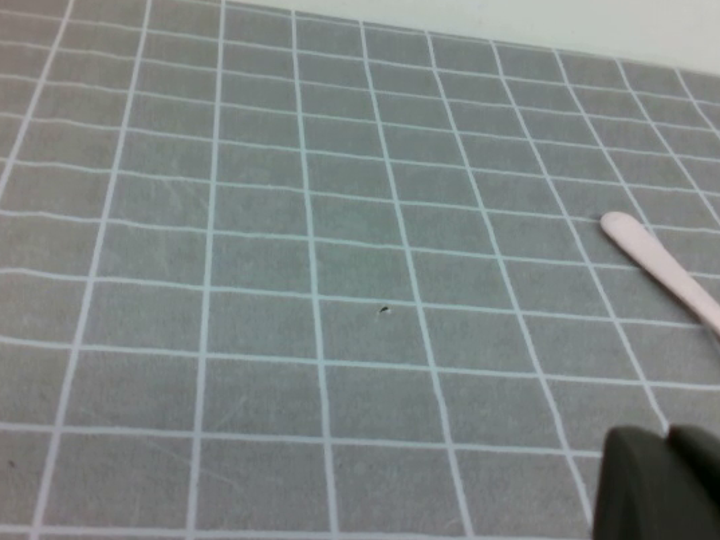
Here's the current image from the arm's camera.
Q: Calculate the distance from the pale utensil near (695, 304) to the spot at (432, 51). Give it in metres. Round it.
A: 0.25m
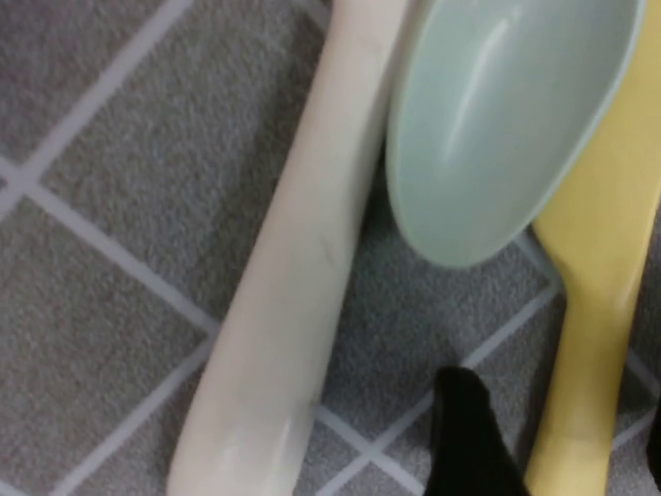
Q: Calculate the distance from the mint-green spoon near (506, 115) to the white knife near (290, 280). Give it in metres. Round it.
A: 0.04m
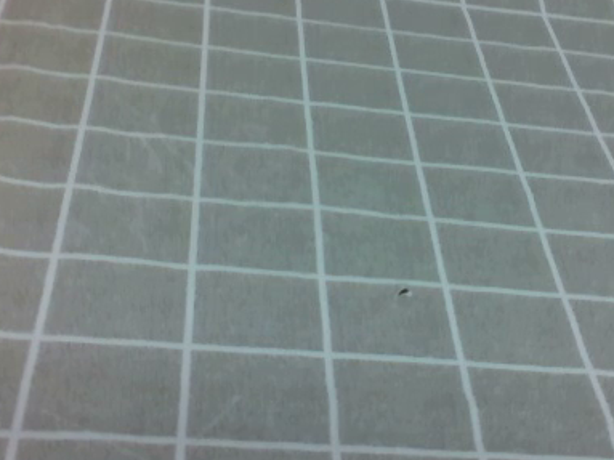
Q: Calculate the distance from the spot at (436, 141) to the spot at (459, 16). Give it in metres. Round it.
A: 0.12m
